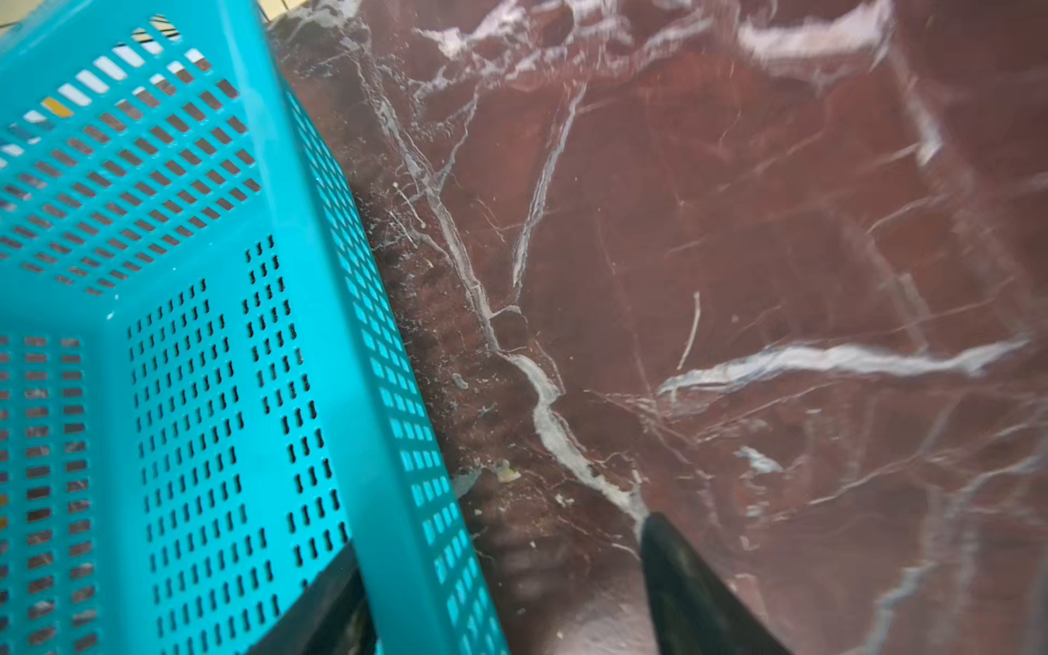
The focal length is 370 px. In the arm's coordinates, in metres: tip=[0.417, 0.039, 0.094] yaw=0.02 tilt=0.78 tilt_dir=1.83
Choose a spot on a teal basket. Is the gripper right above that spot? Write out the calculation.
Teal basket: pixel (216, 433)
Where the gripper would land: (554, 492)
Error right in the picture ≈ -0.193 m
Error up in the picture ≈ 0.024 m
Picture right, in the arm's axes = (cos(yaw), sin(yaw)) = (cos(0.02), sin(0.02)) = (1.000, 0.020)
Picture up, in the arm's axes = (-sin(yaw), cos(yaw)) = (-0.020, 1.000)
Move = error right × picture right + error up × picture up = -0.193 × (1.000, 0.020) + 0.024 × (-0.020, 1.000) = (-0.193, 0.020) m
New position = tip + move = (0.417, 0.039) + (-0.193, 0.020) = (0.224, 0.059) m
Distance to move = √((-0.193)² + 0.020²) = 0.194 m
Lined up (within 0.02 m)? 0.194 ≥ 0.02, so no
